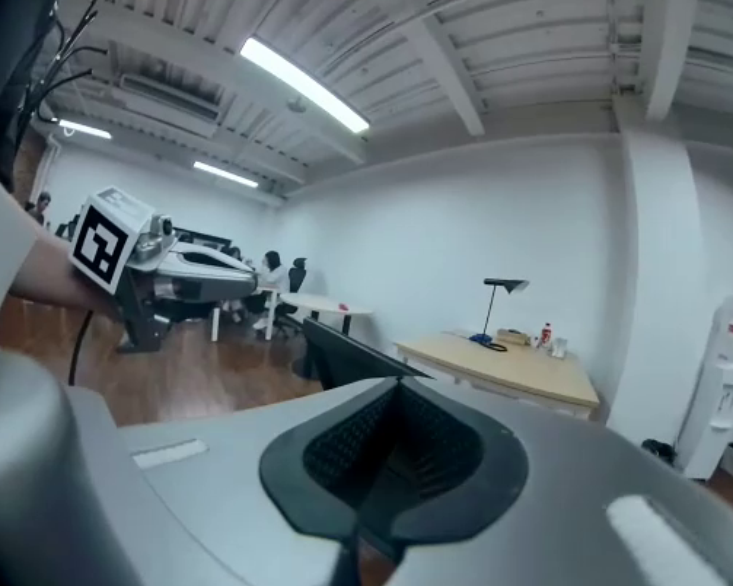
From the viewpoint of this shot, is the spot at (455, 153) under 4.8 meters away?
Yes.

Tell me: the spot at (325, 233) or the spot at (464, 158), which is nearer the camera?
The spot at (464, 158).

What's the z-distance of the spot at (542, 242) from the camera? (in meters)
1.48 meters.

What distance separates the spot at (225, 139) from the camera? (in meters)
2.96 meters.

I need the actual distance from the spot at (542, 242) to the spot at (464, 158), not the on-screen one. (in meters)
1.27 meters.

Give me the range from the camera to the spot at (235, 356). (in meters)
2.27 meters.

